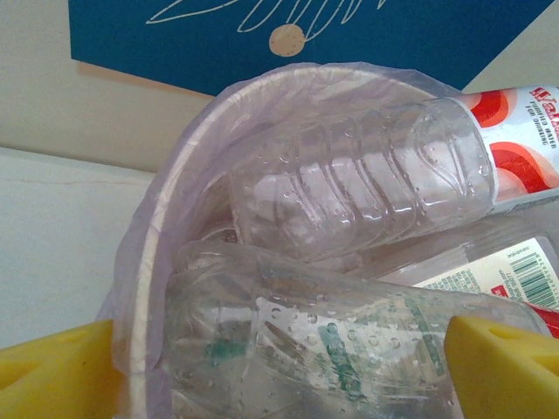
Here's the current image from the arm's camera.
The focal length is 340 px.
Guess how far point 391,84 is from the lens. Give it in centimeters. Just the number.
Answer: 18.3
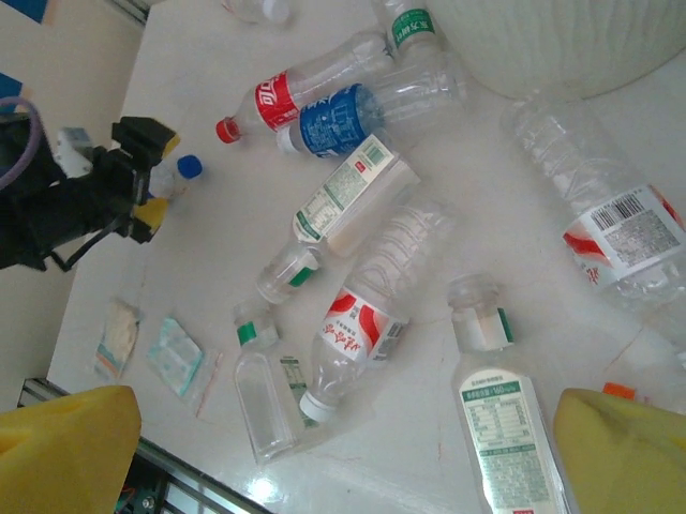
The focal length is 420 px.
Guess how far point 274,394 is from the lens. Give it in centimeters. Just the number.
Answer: 39.0
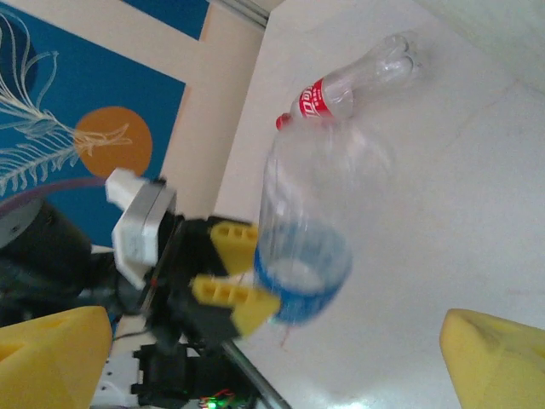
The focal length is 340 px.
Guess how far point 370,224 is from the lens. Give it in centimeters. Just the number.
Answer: 38.1
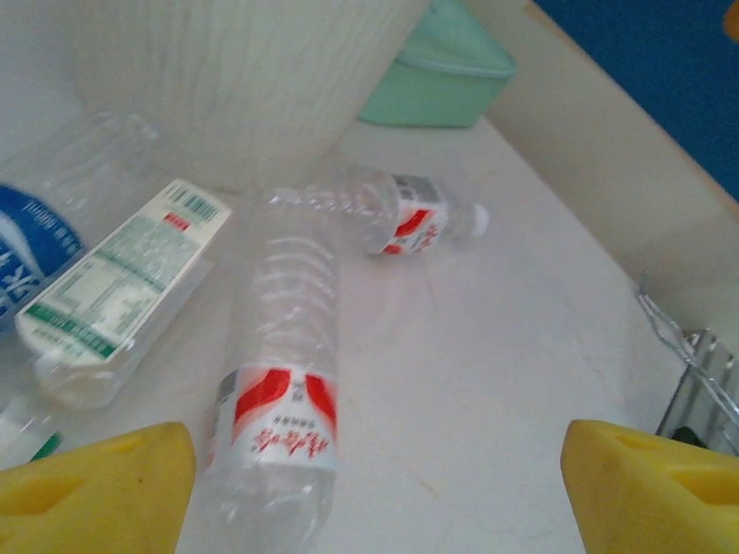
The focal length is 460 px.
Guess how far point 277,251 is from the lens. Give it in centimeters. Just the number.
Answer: 27.2
